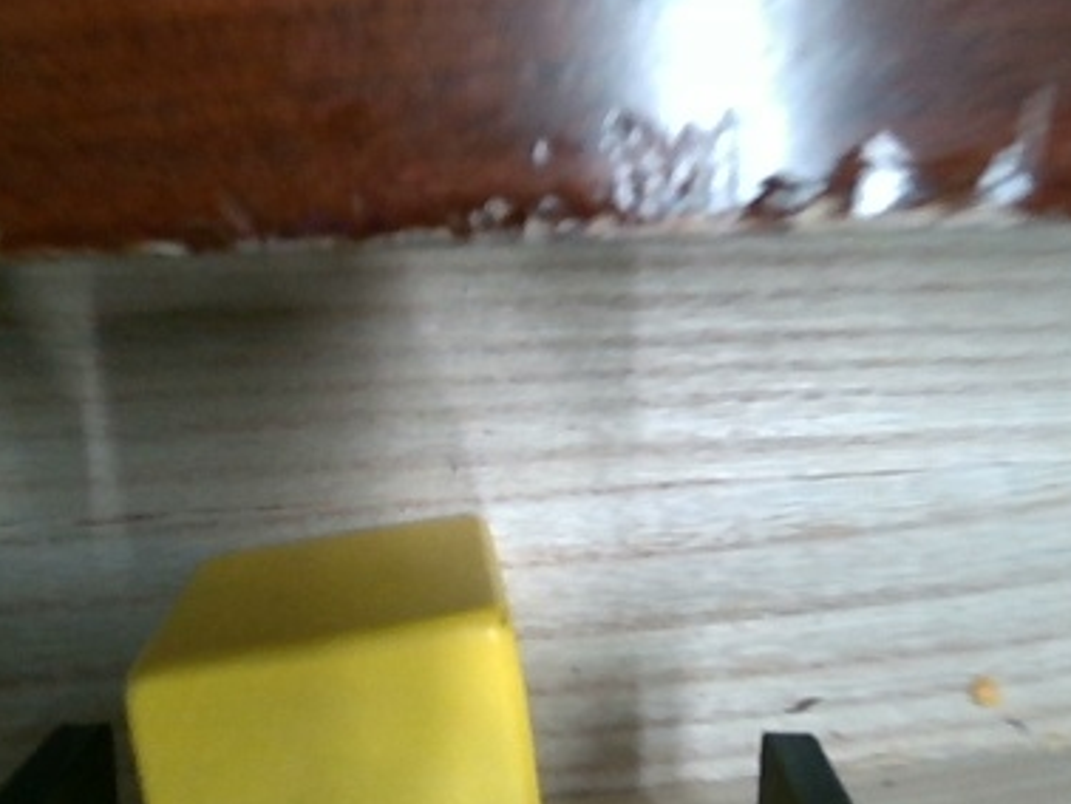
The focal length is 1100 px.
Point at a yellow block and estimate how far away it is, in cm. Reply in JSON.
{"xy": [327, 695], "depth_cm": 13.8}
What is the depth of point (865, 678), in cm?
20.2
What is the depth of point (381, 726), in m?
0.14
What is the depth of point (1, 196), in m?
0.09
